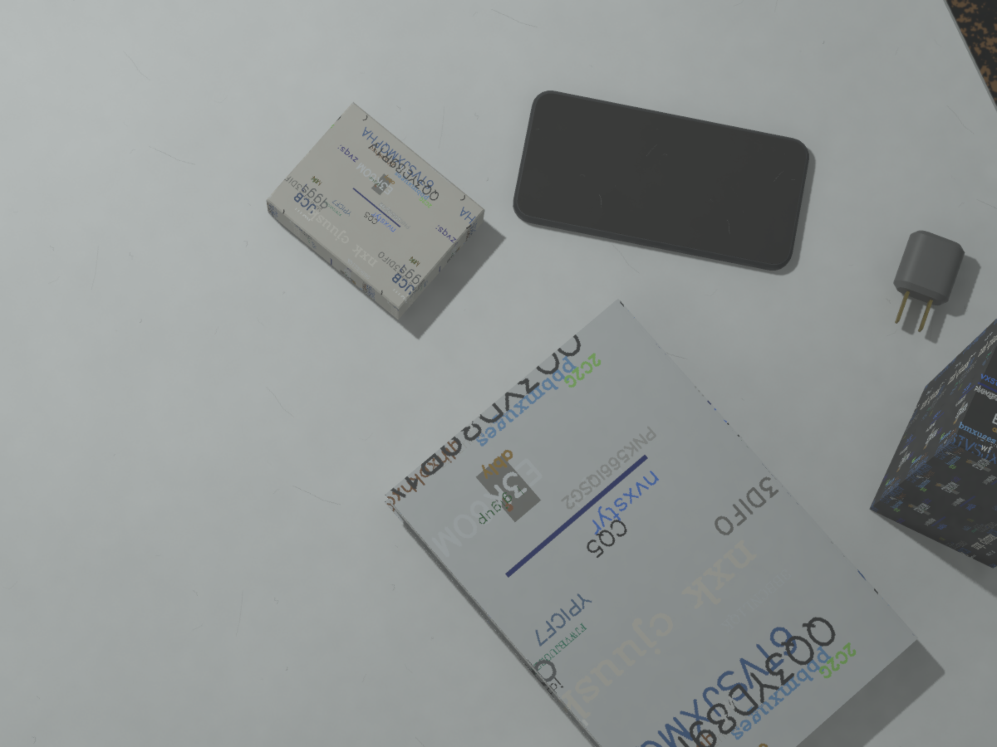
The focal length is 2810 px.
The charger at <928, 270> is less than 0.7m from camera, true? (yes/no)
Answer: No.
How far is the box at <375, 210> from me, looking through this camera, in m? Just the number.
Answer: 1.42
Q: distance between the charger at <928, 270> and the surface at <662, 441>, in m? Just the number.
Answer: 0.17
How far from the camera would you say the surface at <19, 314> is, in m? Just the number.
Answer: 1.43
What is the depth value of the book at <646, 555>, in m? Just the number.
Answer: 1.40
